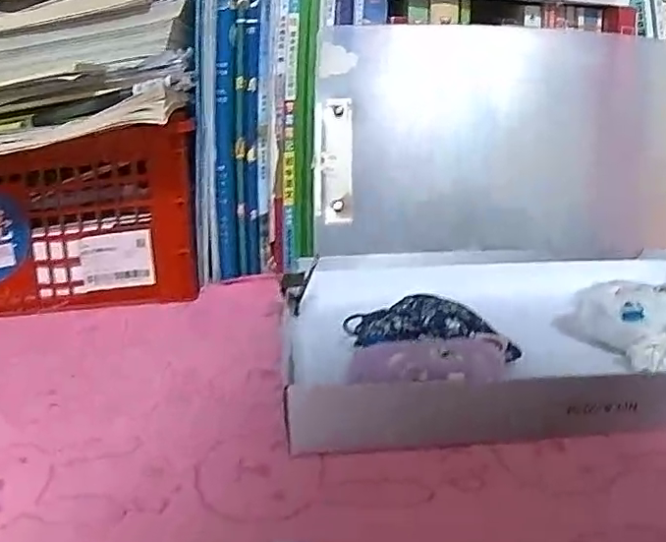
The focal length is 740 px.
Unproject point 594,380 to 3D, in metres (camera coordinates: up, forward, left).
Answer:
(-0.051, 0.330, -0.123)

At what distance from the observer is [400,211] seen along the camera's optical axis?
56.5cm

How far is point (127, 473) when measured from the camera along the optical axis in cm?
33.1

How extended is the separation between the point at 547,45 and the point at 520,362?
0.288m

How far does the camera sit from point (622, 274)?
1.785 feet

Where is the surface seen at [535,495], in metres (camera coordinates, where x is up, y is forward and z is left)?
(-0.096, 0.295, -0.085)

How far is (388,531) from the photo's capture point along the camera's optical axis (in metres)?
0.278

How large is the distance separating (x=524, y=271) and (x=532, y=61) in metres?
0.174

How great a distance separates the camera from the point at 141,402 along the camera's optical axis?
1.318ft

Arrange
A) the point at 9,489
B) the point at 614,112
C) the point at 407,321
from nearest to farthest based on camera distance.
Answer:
the point at 9,489
the point at 407,321
the point at 614,112

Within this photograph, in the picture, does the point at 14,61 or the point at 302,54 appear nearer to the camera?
the point at 14,61

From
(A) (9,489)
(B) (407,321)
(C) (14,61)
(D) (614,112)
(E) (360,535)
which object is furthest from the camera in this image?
(D) (614,112)

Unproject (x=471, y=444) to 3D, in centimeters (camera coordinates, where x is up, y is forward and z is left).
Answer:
(-8.2, 33.8, -6.5)

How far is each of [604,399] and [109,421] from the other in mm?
259

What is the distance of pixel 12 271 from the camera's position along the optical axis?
566mm

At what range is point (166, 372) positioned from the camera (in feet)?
1.448

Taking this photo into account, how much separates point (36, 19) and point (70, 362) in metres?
0.260

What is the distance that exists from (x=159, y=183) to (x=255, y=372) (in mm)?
196

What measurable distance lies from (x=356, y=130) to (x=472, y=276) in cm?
14.5

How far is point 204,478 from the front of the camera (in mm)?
323

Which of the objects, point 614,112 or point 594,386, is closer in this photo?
point 594,386

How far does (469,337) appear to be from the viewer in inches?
15.07
